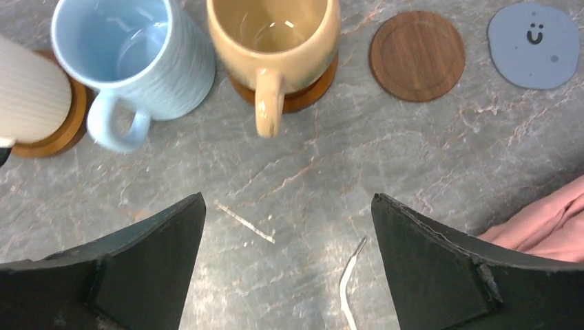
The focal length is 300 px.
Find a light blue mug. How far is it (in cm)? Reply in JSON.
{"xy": [131, 55], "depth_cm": 29.1}
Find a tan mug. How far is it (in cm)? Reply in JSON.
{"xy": [276, 34], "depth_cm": 28.4}
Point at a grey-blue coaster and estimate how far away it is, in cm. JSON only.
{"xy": [534, 44], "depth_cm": 28.1}
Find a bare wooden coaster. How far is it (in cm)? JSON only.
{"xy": [417, 55], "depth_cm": 28.2}
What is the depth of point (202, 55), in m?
0.256
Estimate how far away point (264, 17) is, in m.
0.271
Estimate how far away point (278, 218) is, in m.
0.283
